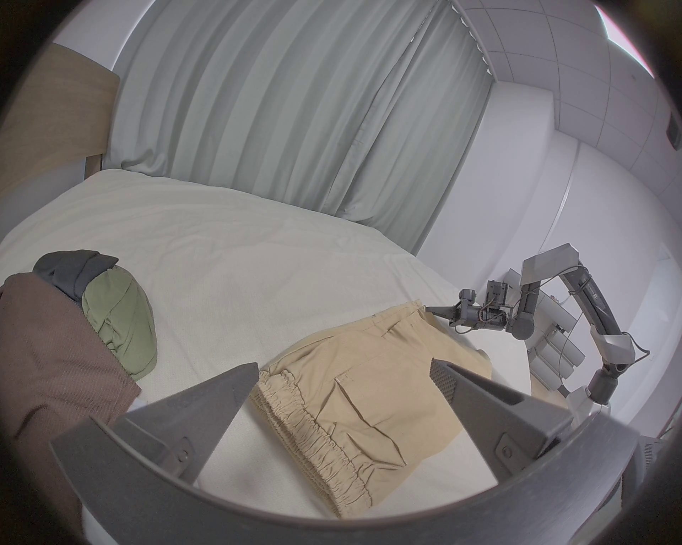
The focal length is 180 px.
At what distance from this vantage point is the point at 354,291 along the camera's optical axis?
1.481ft

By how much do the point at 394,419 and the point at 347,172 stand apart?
1326 mm

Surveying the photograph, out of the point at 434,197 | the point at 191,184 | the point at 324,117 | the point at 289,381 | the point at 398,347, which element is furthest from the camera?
the point at 434,197

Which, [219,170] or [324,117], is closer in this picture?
[219,170]

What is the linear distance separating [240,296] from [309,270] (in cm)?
19.7

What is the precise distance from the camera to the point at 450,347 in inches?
14.13

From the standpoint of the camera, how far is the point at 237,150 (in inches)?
31.12

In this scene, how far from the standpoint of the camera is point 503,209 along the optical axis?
1.470 metres

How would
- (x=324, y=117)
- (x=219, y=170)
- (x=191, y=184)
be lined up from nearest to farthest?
(x=191, y=184), (x=219, y=170), (x=324, y=117)

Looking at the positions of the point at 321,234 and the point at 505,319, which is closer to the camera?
the point at 505,319

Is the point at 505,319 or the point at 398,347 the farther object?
the point at 505,319

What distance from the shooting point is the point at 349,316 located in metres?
0.357

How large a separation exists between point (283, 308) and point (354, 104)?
1313 millimetres

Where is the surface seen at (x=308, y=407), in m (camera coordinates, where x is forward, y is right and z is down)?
(0.151, -0.030, 0.128)

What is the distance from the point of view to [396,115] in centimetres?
106.0

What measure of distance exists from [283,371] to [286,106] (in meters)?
1.187

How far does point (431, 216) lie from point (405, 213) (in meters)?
0.467

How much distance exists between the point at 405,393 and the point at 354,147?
1.335 m

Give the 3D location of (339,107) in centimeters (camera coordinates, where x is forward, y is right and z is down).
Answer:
(89.5, -0.8, -102.0)

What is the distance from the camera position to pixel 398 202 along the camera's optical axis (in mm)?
1572

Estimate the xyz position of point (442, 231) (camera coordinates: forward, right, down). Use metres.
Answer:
(1.929, 1.167, -0.478)

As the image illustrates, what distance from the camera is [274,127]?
2.642 feet

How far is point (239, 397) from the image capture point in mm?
70
